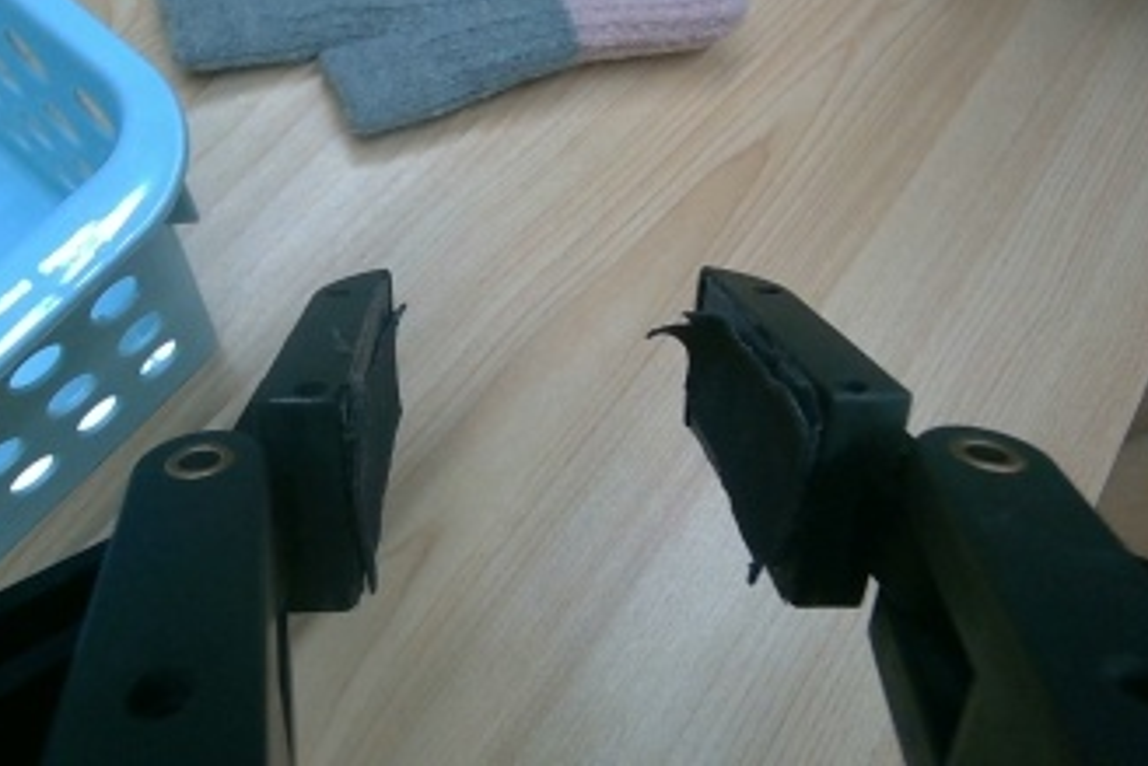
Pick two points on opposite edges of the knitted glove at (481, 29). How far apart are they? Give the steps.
Real size ≈ 15.3 cm
Opposite edges: (169, 29), (729, 29)
Size in pixels = 729 − 169 = 560 px
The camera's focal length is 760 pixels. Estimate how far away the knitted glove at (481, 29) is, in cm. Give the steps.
Distance = focal length × real size / size in pixels = 760 × 15.3 / 560 = 20.8 cm
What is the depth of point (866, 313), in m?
0.20
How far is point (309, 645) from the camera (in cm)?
15.4
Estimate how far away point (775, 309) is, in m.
0.10
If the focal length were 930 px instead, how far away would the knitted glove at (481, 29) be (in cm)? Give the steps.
Distance = focal length × real size / size in pixels = 930 × 15.3 / 560 = 25.4 cm
